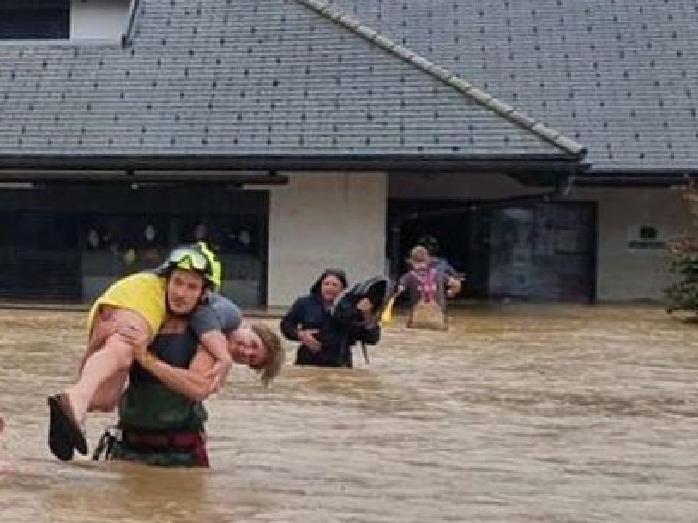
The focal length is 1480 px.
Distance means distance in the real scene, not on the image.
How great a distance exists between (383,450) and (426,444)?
38 centimetres

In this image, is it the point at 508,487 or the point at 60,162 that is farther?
the point at 60,162

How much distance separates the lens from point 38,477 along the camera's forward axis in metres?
7.28

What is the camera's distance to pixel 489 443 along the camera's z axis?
9215 mm

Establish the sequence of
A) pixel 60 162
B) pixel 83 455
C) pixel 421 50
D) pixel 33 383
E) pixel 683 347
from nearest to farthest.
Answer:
pixel 83 455, pixel 33 383, pixel 683 347, pixel 60 162, pixel 421 50

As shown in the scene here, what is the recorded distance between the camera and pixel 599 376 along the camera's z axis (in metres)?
13.8

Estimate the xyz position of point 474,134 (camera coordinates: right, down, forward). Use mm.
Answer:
(1913, -1954, 23196)

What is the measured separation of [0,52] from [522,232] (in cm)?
1006

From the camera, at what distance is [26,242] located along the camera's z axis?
24828 millimetres

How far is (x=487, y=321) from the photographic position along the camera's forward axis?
21509 millimetres

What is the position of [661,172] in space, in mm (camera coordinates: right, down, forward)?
(5138, -1469, 25204)

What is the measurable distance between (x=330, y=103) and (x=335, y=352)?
421 inches

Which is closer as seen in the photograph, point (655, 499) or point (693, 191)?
point (655, 499)

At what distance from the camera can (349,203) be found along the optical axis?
24.1 meters

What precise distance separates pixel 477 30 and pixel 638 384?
1615 centimetres

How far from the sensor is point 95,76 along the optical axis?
82.0 ft

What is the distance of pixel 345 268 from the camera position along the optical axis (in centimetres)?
2404

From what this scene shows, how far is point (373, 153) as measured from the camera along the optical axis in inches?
901

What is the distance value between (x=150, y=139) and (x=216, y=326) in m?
16.1

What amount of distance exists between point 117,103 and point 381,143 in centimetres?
454

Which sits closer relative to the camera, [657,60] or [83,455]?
[83,455]

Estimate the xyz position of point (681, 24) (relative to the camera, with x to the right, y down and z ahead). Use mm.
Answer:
(6046, -4321, 27948)

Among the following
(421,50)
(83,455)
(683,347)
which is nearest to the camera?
(83,455)
